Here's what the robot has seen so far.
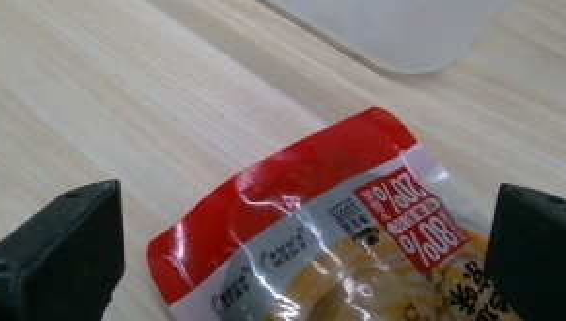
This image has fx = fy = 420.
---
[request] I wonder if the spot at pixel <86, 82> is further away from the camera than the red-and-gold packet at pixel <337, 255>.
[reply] Yes.
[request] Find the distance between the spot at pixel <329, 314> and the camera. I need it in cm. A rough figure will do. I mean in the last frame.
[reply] Approximately 11 centimetres.
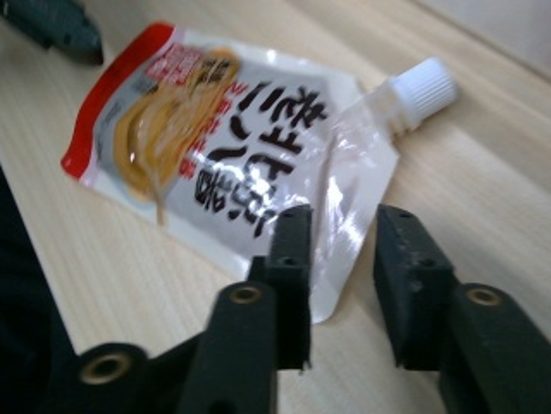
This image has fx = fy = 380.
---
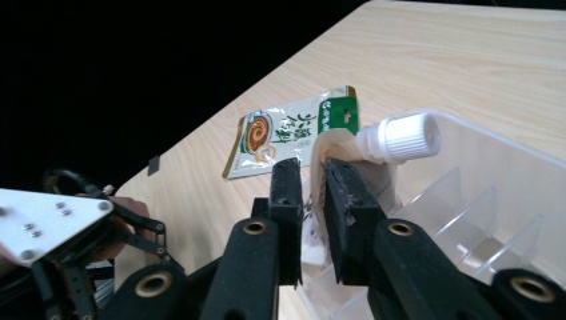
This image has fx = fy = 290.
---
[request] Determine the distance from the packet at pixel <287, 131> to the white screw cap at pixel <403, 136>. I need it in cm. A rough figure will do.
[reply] Approximately 28 centimetres.
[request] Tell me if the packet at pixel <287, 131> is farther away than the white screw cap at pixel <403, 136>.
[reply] Yes.
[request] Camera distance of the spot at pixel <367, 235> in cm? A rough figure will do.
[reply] Approximately 7 centimetres.
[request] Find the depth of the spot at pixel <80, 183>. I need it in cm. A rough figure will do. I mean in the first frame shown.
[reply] Approximately 14 centimetres.
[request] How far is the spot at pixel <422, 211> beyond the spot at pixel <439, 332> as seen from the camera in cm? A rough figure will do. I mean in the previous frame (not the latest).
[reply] Approximately 5 centimetres.
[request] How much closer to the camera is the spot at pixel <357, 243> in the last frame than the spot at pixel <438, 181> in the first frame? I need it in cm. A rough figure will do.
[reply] 6 centimetres.
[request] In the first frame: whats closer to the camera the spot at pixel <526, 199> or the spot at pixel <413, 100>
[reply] The spot at pixel <526, 199>.
